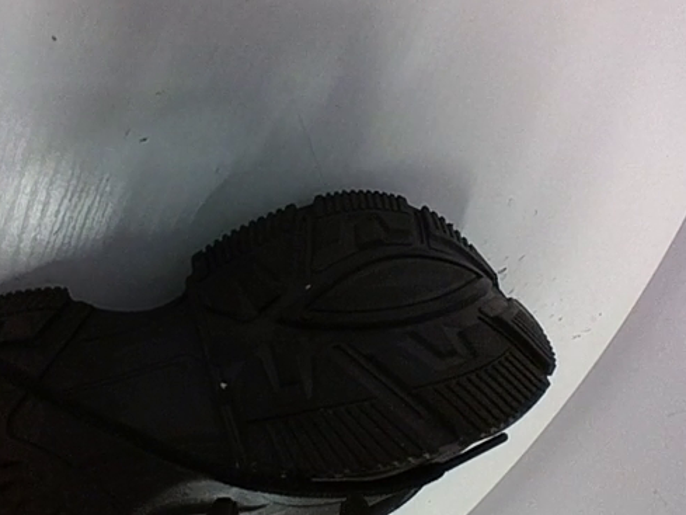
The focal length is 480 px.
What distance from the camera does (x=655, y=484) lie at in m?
0.279

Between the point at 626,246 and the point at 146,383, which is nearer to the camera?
the point at 146,383

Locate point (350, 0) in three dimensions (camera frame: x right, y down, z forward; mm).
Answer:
(4, -82, 140)

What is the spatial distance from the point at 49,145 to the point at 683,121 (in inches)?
12.71

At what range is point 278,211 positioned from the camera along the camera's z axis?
0.154 m

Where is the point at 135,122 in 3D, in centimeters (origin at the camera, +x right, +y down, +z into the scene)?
(-6.1, -4.1, 13.1)

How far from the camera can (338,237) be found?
0.141m

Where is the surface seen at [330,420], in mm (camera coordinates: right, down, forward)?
(-2, 36, 102)

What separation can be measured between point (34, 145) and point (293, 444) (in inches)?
4.41

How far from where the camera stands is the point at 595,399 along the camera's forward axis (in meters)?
0.331

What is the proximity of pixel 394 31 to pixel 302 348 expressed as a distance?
0.108 m

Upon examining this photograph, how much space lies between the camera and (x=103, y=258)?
146mm

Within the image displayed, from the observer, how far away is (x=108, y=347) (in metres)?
0.121

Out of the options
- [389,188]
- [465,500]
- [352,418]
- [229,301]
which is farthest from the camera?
[465,500]

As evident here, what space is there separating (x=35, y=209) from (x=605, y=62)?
24.2cm

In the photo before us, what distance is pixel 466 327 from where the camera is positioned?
0.123 m

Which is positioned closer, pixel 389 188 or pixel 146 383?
pixel 146 383

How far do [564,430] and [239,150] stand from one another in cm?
33.1

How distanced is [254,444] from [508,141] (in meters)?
0.155

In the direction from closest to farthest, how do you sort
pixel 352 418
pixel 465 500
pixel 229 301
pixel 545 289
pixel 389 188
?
1. pixel 352 418
2. pixel 229 301
3. pixel 389 188
4. pixel 545 289
5. pixel 465 500

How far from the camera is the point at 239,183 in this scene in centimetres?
15.4

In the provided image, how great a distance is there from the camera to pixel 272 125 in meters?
0.150

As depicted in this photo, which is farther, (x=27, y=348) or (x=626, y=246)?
(x=626, y=246)
